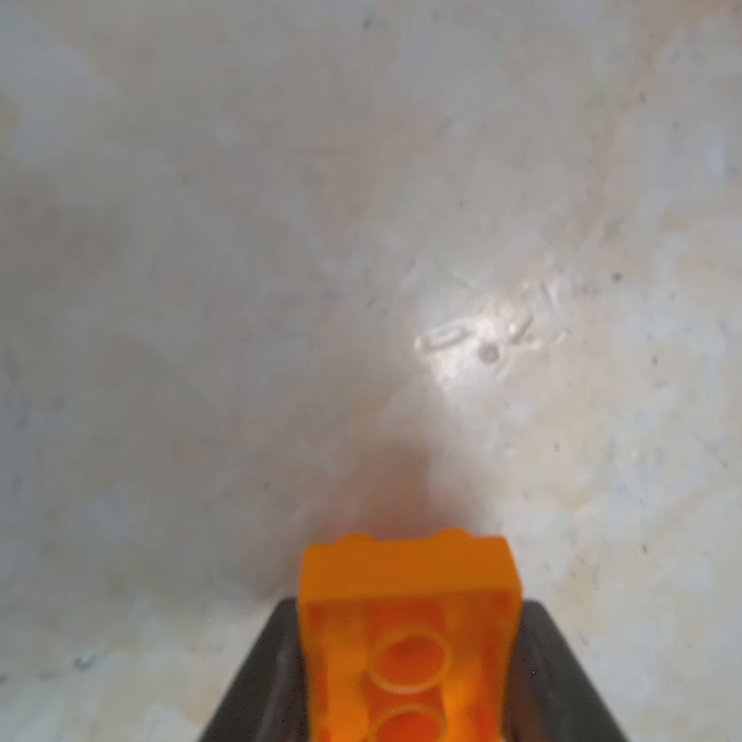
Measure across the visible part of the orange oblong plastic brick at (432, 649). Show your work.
Actual span ≈ 3.0 cm
Opposite edges: (303, 649), (511, 649)
Span in the image = 511 - 303 = 208 px
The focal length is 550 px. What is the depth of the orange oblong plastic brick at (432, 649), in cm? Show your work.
Distance = focal length · actual span / span in the image = 550 · 3.0 / 208 = 7.9 cm
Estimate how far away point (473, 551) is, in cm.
8.3
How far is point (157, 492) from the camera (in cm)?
8.6
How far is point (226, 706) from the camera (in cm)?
6.9
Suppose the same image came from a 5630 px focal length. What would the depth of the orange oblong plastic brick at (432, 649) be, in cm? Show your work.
Distance = focal length · actual span / span in the image = 5630 · 3.0 / 208 = 81.2 cm
